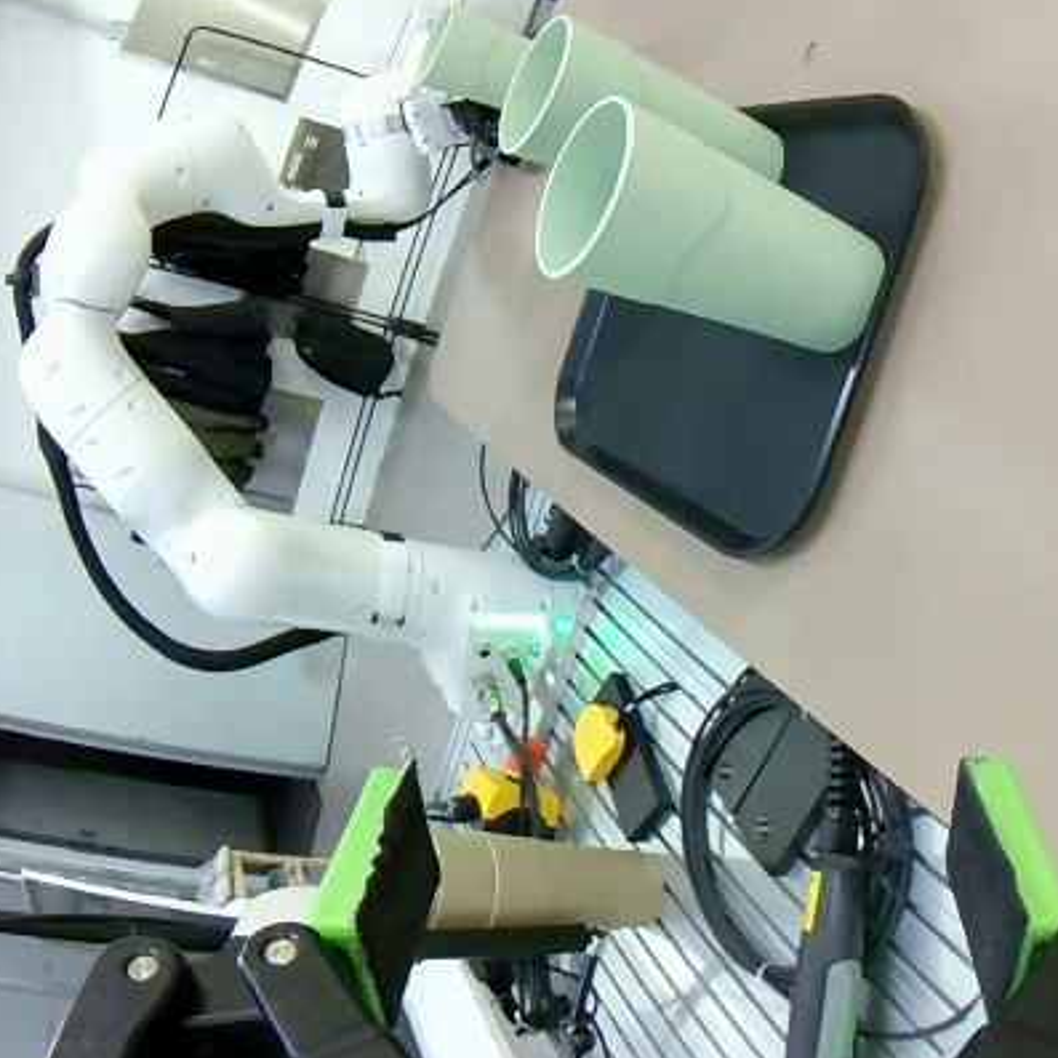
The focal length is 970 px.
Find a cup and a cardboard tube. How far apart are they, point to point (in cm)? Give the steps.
Cup: pixel (651, 219), depth ≈ 39.0 cm
Cardboard tube: pixel (505, 880), depth ≈ 69.0 cm
Offset across the image ≈ 41.6 cm
Depth offset = 69.0 - 39.0 = 30.0 cm
Straight-line distance = √(offset across the image² + depth offset²) = √(41.6² + 30.0²) = 51.3 cm
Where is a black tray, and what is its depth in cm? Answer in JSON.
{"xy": [710, 419], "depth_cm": 58.2}
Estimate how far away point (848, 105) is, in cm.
50.5
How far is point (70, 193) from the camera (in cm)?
344.7
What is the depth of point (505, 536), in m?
1.108
